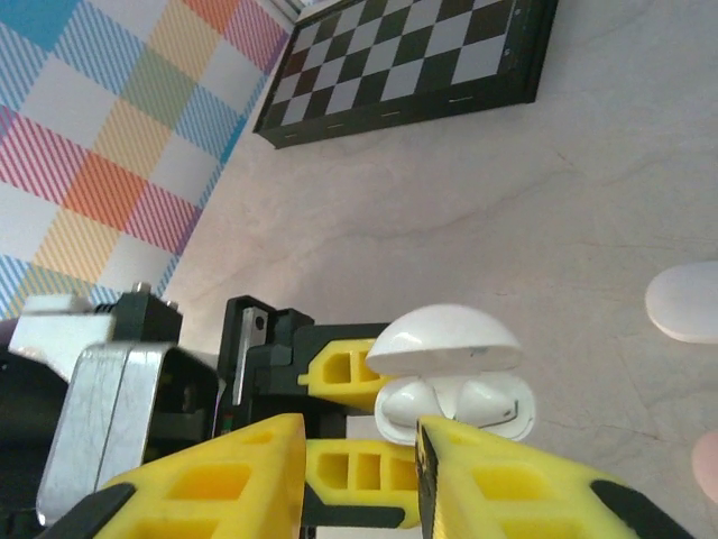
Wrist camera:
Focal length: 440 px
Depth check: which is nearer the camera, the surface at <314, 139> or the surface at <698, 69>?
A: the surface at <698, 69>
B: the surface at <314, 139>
A
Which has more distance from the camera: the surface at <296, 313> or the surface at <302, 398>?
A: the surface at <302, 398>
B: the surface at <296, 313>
B
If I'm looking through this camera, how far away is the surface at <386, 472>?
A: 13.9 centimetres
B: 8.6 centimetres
A
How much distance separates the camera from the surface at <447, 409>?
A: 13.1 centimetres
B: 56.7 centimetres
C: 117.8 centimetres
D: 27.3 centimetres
A
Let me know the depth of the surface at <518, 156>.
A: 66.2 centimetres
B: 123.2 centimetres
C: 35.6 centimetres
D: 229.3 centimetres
C
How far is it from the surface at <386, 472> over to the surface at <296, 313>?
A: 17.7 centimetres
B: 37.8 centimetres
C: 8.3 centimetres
C
